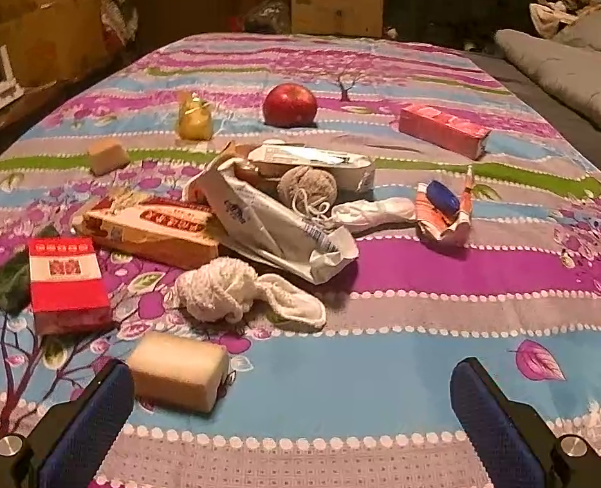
Need the closer of point <320, 51> and point <582, 136> to the camera. Tell me briefly.
That's point <582, 136>.
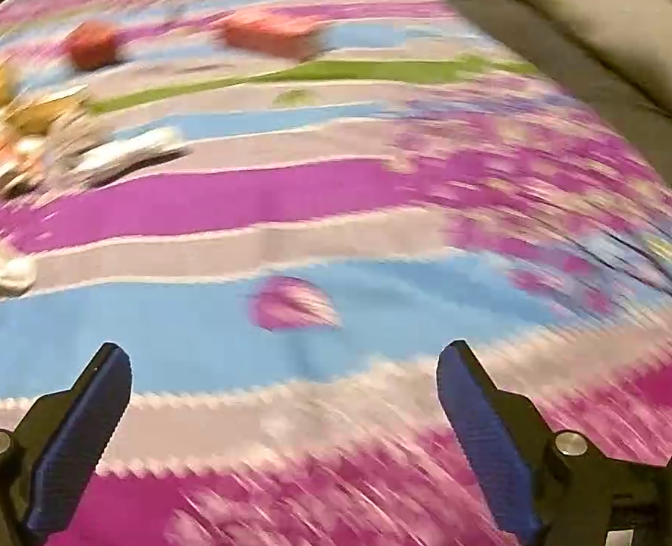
Need the closer of point <297, 475> and point <169, 346> to the camera. Tell me briefly.
That's point <297, 475>.
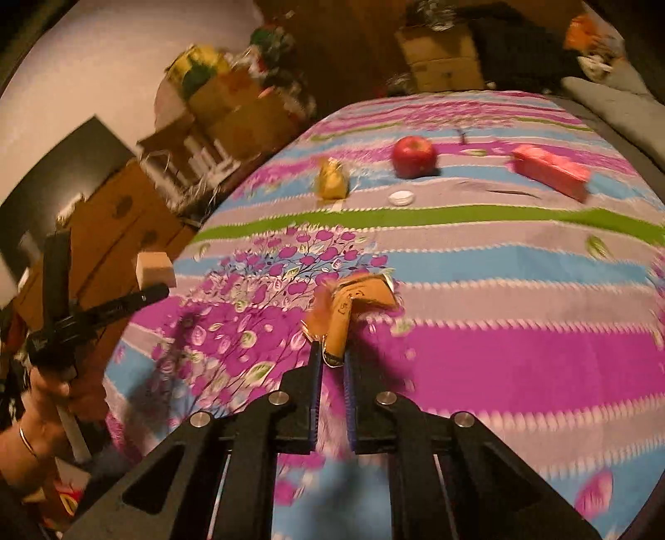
Need the closer of point <346, 102> and point <218, 104> to the camera. Tell me briefly.
That's point <218, 104>.
